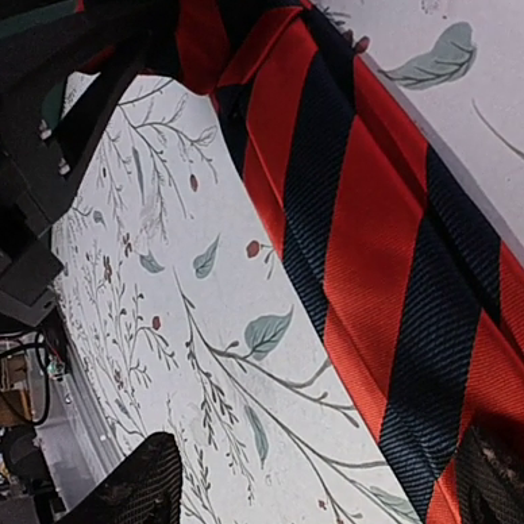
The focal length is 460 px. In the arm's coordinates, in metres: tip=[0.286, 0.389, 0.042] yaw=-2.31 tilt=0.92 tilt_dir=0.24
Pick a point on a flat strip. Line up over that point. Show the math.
Flat strip: pixel (392, 234)
Going straight down, the gripper lands at: (387, 419)
Error right in the image ≈ 0.003 m
Error up in the image ≈ 0.047 m
Image right, in the arm's axes = (cos(yaw), sin(yaw)) = (cos(-2.31), sin(-2.31)) = (-0.674, -0.739)
Image up, in the arm's axes = (-sin(yaw), cos(yaw)) = (0.739, -0.674)
Move = error right · image right + error up · image up = 0.003 · (-0.674, -0.739) + 0.047 · (0.739, -0.674) = (0.033, -0.034) m
New position = tip + move = (0.286, 0.389) + (0.033, -0.034) = (0.319, 0.355) m
Length of the move = √(0.033² + (-0.034)²) = 0.047 m
Lined up already (within 0.02 m)? 0.047 ≥ 0.02, so no
